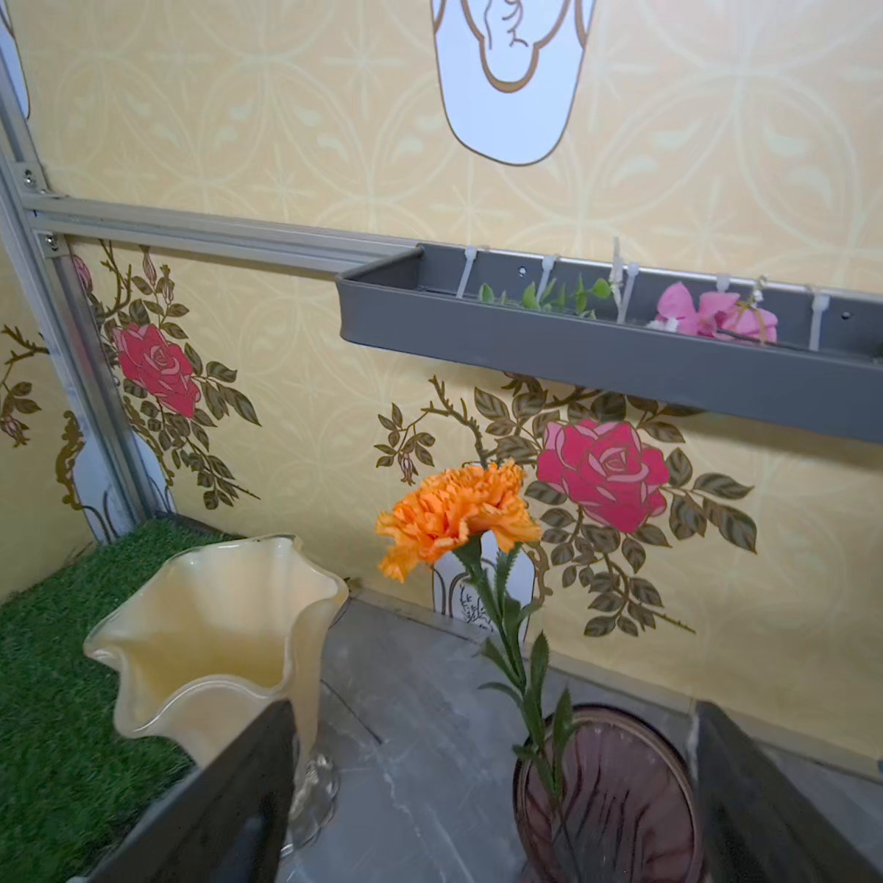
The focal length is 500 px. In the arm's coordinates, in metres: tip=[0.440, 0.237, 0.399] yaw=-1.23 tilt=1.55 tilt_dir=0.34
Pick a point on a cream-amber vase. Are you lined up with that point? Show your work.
Cream-amber vase: pixel (212, 645)
Where the gripper would land if lowered straight down: below the image
Error right in the image: about -0.194 m
Error up in the image: about 0.196 m
Image right, in the arm's axes = (cos(yaw), sin(yaw)) = (cos(-1.23), sin(-1.23)) = (0.334, -0.942)
Image up, in the arm's axes = (-sin(yaw), cos(yaw)) = (0.942, 0.334)
Move = error right * image right + error up * image up = -0.194 * (0.334, -0.942) + 0.196 * (0.942, 0.334) = (0.120, 0.248) m
New position = tip + move = (0.440, 0.237) + (0.120, 0.248) = (0.560, 0.485) m
Length of the move = sqrt(0.120^2 + 0.248^2) = 0.276 m
Lined up (within 0.02 m)? 0.276 >= 0.02, so no
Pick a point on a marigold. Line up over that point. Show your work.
Marigold: pixel (466, 501)
Where the gripper would land if lowered straight down: below the image
Error right in the image: about -0.007 m
Error up in the image: about 0.114 m
Image right, in the arm's axes = (cos(yaw), sin(yaw)) = (cos(-1.23), sin(-1.23)) = (0.334, -0.942)
Image up, in the arm's axes = (-sin(yaw), cos(yaw)) = (0.942, 0.334)
Move = error right * image right + error up * image up = -0.007 * (0.334, -0.942) + 0.114 * (0.942, 0.334) = (0.105, 0.045) m
New position = tip + move = (0.440, 0.237) + (0.105, 0.045) = (0.545, 0.282) m
Length of the move = sqrt(0.105^2 + 0.045^2) = 0.114 m
Lined up already (within 0.02 m)? 0.114 >= 0.02, so no
